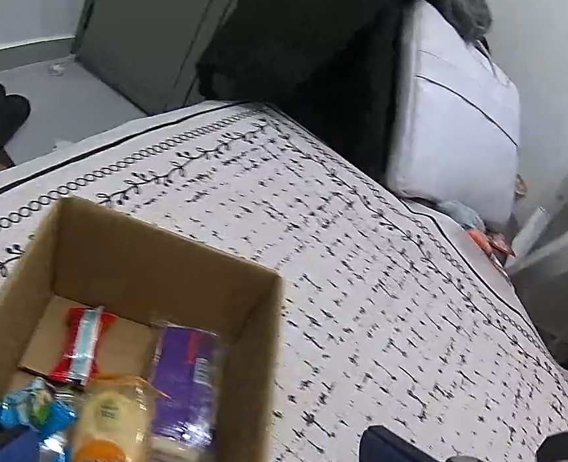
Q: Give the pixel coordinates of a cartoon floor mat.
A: not visible
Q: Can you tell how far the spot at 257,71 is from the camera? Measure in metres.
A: 0.62 m
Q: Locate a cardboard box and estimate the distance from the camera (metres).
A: 133,252, 0.31 m
